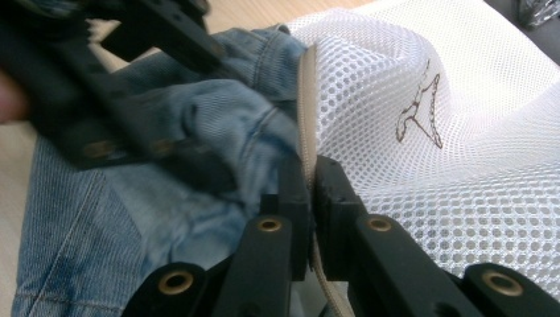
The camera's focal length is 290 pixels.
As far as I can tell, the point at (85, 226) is 18 centimeters from the camera.
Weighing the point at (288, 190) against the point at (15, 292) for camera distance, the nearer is the point at (288, 190).
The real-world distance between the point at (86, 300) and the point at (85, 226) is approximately 4 centimeters.
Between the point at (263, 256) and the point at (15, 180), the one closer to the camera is the point at (263, 256).
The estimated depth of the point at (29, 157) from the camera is 20 centimeters.
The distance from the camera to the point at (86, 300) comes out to 17 centimeters.
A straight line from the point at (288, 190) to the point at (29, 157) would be 22 centimeters long.
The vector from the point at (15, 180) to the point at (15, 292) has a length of 7 centimeters.
